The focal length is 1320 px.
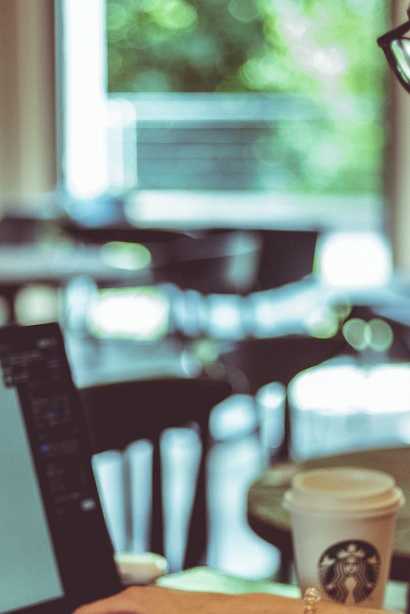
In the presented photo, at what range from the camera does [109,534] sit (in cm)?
117

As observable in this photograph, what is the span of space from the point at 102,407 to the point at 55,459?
103 centimetres

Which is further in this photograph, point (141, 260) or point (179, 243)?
point (141, 260)

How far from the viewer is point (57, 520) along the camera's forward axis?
3.88ft

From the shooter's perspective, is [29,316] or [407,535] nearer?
[407,535]

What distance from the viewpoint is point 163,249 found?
5.94 metres

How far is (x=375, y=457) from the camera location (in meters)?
2.03

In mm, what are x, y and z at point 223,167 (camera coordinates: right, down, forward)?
(99, -742, 7114)

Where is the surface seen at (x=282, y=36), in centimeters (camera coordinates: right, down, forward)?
(39, -136, 681)

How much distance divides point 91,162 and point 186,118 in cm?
61

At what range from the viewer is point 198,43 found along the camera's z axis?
22.9 feet

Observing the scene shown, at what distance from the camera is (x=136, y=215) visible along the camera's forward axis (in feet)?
23.4

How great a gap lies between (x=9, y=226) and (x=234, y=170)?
1268 millimetres

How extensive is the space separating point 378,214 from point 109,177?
1.54m

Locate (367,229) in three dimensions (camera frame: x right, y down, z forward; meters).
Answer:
(0.82, -0.39, 6.75)

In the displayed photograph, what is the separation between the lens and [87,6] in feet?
23.7

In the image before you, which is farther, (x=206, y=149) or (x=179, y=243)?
(x=206, y=149)

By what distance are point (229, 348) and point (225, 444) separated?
71.6 inches

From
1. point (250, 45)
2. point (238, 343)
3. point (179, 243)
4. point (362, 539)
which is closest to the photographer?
point (362, 539)

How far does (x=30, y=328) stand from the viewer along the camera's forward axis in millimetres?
1229

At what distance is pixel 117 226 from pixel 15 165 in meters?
1.53

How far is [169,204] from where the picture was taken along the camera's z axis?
7244mm

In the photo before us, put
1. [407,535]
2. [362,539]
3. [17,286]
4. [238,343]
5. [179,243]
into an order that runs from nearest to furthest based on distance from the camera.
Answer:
[362,539] < [407,535] < [238,343] < [17,286] < [179,243]
